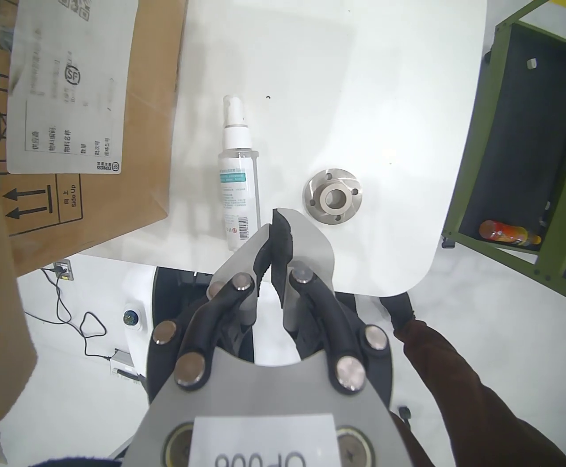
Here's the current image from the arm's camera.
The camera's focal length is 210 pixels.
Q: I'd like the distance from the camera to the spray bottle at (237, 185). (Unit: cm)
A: 19.0 centimeters.
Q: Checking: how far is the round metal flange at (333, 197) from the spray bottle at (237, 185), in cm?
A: 9.0 centimeters.
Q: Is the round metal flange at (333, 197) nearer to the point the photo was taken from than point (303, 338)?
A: No.
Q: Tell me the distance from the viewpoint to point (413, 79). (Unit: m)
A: 0.181 meters.
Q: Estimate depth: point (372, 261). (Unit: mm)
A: 232 millimeters.
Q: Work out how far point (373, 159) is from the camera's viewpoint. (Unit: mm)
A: 204 millimeters.
